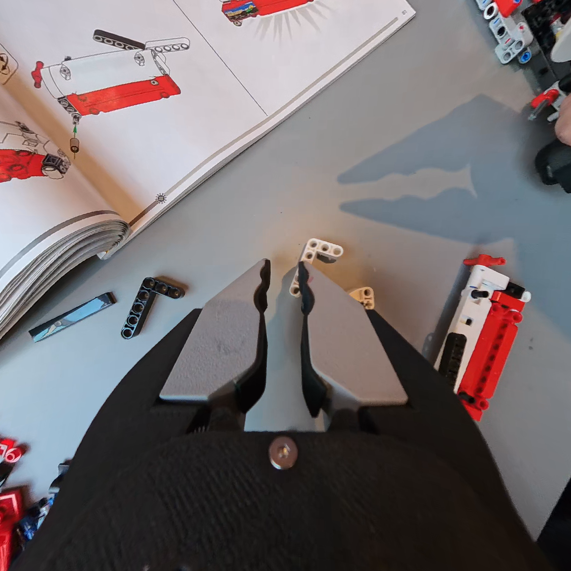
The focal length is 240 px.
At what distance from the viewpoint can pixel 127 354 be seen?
0.15m

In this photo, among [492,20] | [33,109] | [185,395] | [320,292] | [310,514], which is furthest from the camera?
[492,20]

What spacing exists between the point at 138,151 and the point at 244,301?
12.1 centimetres

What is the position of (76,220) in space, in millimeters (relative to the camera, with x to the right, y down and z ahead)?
(-97, -30, 111)

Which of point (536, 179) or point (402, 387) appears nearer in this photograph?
point (402, 387)

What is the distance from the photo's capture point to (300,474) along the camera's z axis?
4.7 cm

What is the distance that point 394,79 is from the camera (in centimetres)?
17.1

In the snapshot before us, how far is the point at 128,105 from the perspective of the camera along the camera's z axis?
0.469 feet

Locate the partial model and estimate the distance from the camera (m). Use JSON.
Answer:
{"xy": [509, 34], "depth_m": 0.168}

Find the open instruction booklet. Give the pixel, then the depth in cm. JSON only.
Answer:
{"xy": [153, 107], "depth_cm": 14.5}

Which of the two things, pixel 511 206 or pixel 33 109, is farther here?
pixel 511 206

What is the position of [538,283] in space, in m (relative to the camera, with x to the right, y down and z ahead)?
(0.189, -0.001, 0.179)

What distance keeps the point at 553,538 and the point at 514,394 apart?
112mm

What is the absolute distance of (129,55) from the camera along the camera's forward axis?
0.474 ft

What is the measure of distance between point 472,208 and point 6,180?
0.879 feet

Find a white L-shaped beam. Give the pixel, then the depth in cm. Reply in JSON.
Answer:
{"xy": [321, 251], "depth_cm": 15.8}

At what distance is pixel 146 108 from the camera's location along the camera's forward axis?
14.5 centimetres

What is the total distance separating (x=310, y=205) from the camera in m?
0.16

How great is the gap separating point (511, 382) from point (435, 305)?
82mm

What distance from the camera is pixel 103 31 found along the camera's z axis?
0.14 meters
